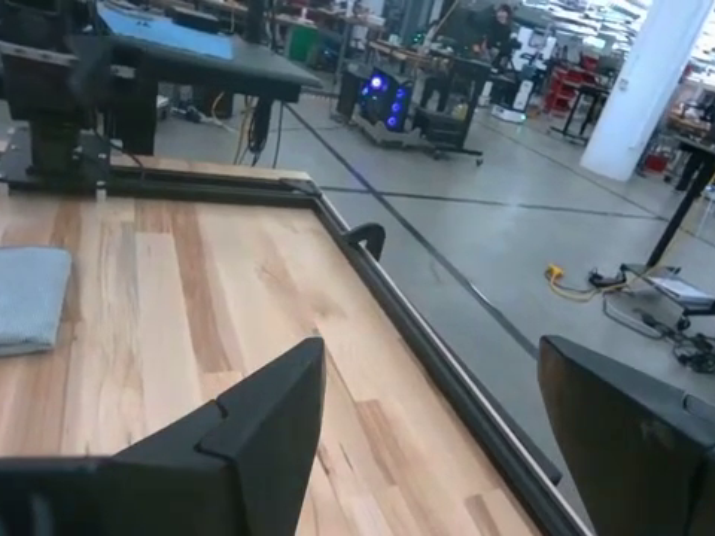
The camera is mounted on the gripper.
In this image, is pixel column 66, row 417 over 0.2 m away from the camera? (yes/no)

Yes

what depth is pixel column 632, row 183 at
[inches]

Approximately 223.3 in.

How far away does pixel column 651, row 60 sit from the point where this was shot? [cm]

Close to 472.9 cm.

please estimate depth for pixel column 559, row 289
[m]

Looks like 2.929 m.

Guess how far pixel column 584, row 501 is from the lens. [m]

0.085 m, roughly.

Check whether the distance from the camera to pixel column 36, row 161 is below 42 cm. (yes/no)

No

